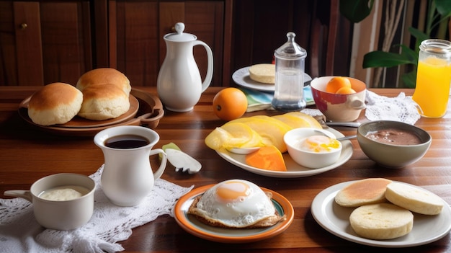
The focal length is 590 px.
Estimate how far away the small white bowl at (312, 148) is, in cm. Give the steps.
Edges: (286, 147), (342, 147)
Actual span ≈ 12.7 cm
Span in the image = 342 - 286 = 56 px
Depth = focal length · actual span / span in the image = 590 · 12.7 / 56 = 133.8 cm
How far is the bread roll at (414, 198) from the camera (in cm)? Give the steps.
Edges: (386, 189), (442, 208)
Actual span ≈ 11.3 cm
Span in the image = √((442 - 386)² + (208 - 189)²) = 59 px
Depth = focal length · actual span / span in the image = 590 · 11.3 / 59 = 113.0 cm
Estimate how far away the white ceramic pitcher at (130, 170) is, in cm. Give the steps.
Edges: (130, 125), (130, 206)
Actual span ≈ 15.6 cm
Span in the image = 206 - 125 = 81 px
Depth = focal length · actual span / span in the image = 590 · 15.6 / 81 = 113.6 cm
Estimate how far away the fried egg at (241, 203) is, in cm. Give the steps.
Edges: (187, 212), (278, 213)
Actual span ≈ 16.6 cm
Span in the image = √((278 - 187)² + (213 - 212)²) = 91 px
Depth = focal length · actual span / span in the image = 590 · 16.6 / 91 = 107.6 cm
